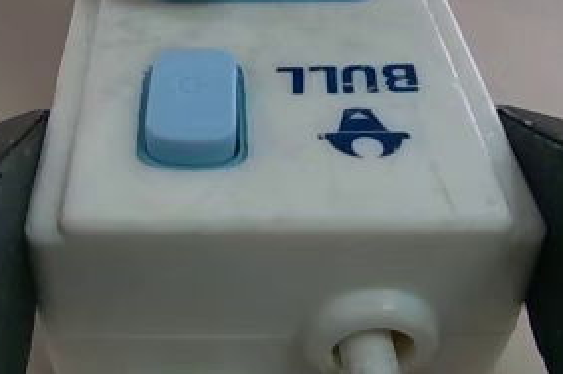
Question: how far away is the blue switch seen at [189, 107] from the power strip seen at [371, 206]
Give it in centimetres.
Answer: The distance is about 2.4 centimetres.

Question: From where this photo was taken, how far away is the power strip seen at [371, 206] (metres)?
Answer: 0.083 metres.

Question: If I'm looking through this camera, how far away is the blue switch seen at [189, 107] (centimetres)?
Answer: Estimated at 9.3 centimetres.

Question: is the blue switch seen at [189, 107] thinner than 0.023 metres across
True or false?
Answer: True

